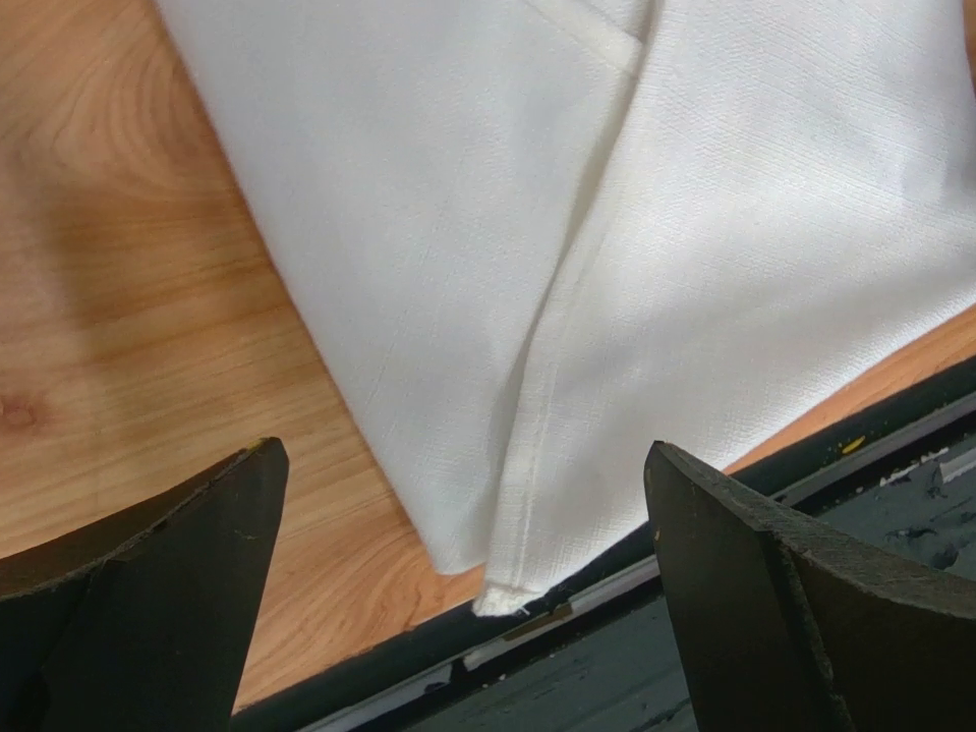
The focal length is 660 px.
With the gripper as reference, the black strip at pixel (402, 657) sits to the left.
The Euclidean distance from the gripper fingertips to the cloth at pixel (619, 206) is 8.9 centimeters.
The black strip at pixel (402, 657) has a depth from the camera of 24.6 centimeters.
